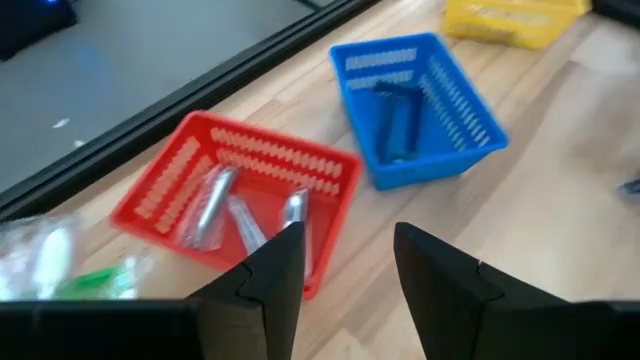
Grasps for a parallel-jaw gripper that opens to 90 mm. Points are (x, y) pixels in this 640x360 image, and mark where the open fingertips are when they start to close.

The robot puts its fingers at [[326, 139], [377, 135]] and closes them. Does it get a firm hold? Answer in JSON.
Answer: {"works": true}

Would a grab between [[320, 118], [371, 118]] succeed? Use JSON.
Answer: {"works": true}

